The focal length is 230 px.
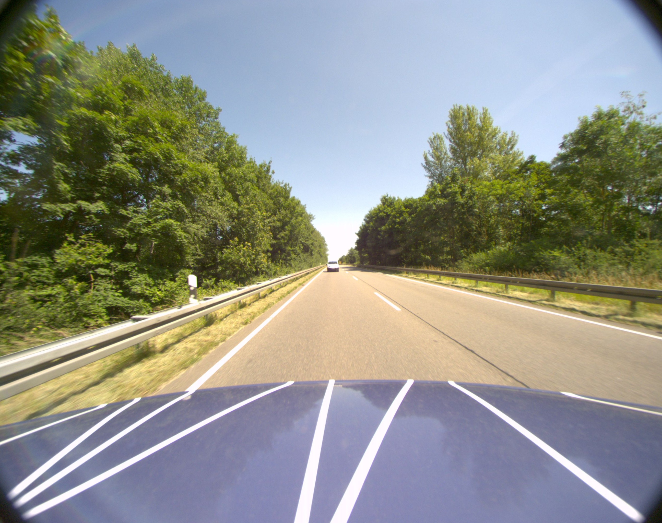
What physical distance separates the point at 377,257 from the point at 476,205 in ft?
87.8

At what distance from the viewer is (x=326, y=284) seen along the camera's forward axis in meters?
16.8

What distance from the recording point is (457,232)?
96.3ft

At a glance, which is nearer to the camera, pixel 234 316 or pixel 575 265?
pixel 234 316

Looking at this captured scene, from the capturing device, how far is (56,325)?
6720 millimetres

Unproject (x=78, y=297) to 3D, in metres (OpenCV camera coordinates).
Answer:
(-7.69, 1.01, 7.04)

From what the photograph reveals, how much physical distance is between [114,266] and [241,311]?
20.4 ft

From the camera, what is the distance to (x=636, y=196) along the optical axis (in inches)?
558

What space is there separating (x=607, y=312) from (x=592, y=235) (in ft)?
32.7

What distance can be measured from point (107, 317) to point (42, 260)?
8.68ft

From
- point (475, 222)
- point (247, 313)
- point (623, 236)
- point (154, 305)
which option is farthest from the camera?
point (475, 222)

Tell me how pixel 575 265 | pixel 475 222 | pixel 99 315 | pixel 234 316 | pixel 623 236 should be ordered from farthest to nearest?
1. pixel 475 222
2. pixel 623 236
3. pixel 575 265
4. pixel 99 315
5. pixel 234 316

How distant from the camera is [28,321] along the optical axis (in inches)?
235

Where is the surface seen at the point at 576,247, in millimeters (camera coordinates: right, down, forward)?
(13789, -934, 13113)

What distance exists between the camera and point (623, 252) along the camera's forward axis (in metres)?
10.9

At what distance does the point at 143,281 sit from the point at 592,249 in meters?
22.1

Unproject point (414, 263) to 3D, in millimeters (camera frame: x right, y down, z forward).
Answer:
(10800, -58, 30434)

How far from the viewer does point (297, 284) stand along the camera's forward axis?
1660cm

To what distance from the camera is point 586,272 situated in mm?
11524

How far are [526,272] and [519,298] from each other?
8.06 meters

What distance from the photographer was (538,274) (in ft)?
42.6

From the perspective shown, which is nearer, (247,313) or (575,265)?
(247,313)

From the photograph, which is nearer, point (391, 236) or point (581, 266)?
point (581, 266)
